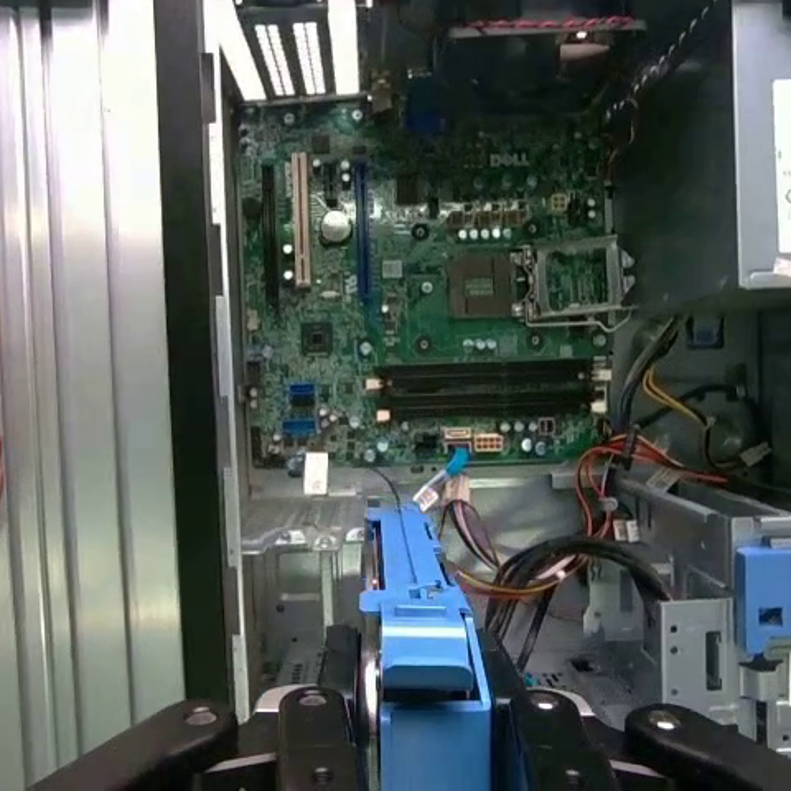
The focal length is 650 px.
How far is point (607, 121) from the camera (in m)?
0.43
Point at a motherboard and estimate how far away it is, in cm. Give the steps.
Location: (435, 279)
Endpoints: (431, 133), (436, 462)
Span in the image = √((436 − 431)² + (462 − 133)²) = 329 px
Real span ≈ 22.0 cm
Depth = focal length × real span ÷ span in the image = 650 × 22.0 ÷ 329 = 43.5 cm
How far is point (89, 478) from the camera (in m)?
0.46
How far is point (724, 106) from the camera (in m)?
0.30
